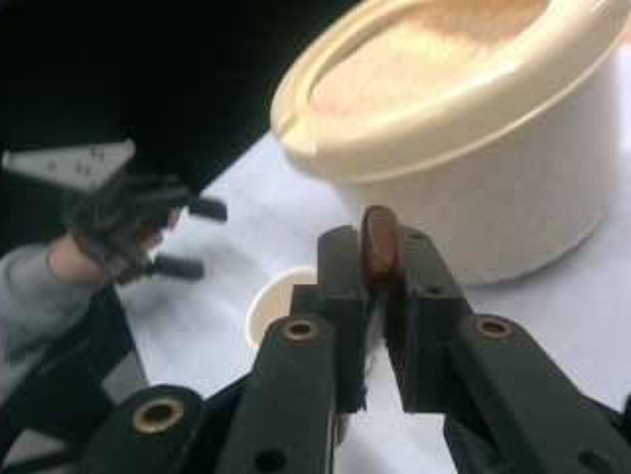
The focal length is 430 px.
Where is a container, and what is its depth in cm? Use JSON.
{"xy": [466, 127], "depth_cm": 17.3}
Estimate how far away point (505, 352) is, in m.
0.065
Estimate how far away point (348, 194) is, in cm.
24.6
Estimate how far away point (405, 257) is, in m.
0.092
